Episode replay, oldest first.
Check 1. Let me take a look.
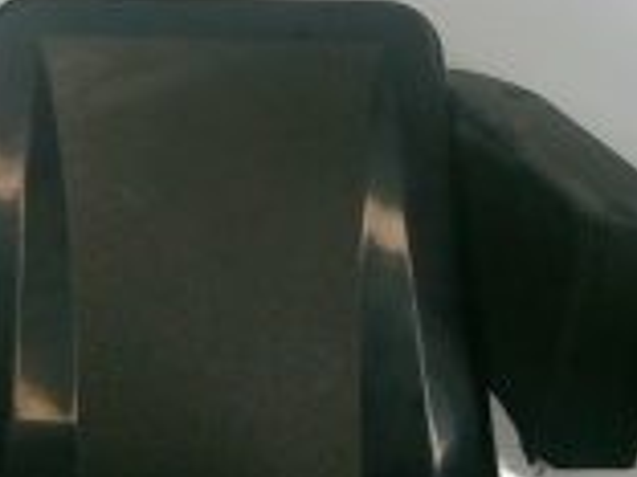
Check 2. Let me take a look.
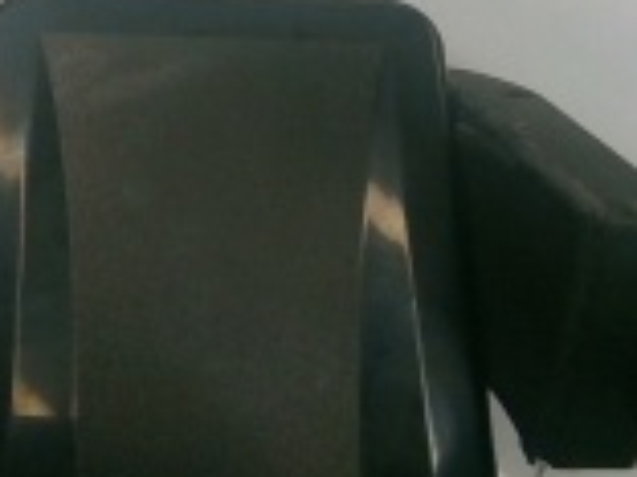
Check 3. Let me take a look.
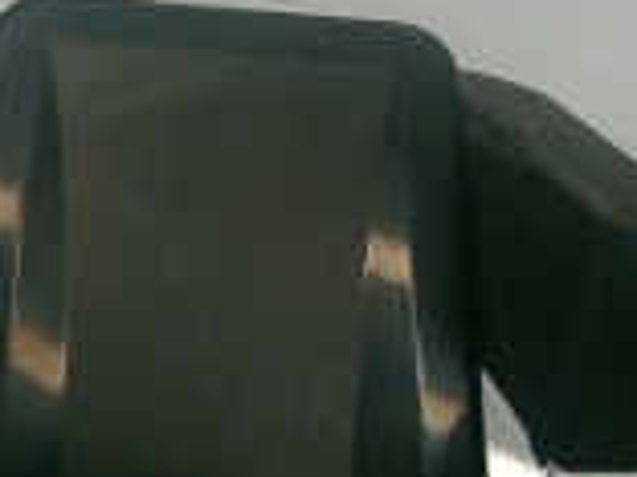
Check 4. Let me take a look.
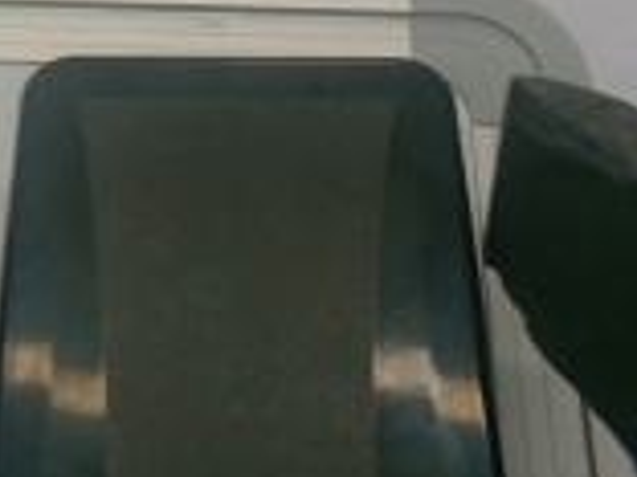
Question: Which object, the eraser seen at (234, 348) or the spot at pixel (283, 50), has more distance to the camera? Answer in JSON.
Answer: {"value": "spot at pixel (283, 50)"}

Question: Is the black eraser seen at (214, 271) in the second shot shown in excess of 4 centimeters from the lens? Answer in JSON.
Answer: {"value": true}

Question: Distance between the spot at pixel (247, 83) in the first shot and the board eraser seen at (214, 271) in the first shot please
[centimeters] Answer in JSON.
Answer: {"value_cm": 1.9}

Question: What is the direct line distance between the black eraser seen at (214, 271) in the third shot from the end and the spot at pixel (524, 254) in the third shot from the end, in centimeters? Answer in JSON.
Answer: {"value_cm": 2.8}

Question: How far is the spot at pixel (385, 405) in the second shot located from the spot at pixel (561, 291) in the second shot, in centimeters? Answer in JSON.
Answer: {"value_cm": 1.7}

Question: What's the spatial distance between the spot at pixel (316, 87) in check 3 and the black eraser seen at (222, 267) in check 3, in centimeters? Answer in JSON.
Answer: {"value_cm": 2.1}

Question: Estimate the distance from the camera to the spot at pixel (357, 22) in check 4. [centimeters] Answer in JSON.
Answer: {"value_cm": 13.9}

